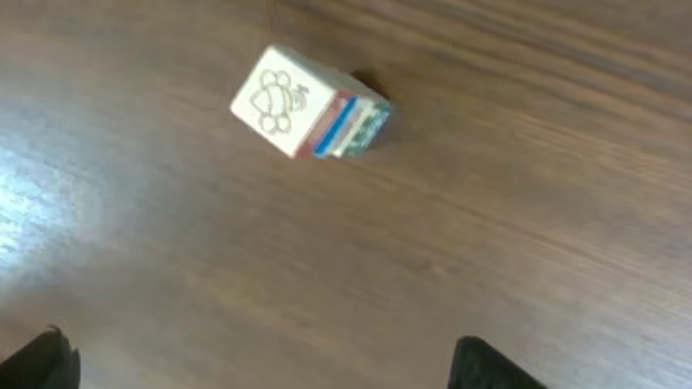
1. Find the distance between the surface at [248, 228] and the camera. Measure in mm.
370 mm
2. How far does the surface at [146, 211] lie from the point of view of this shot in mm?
384 mm
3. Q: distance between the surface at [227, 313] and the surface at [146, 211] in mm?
79 mm
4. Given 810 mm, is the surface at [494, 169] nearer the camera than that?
Yes
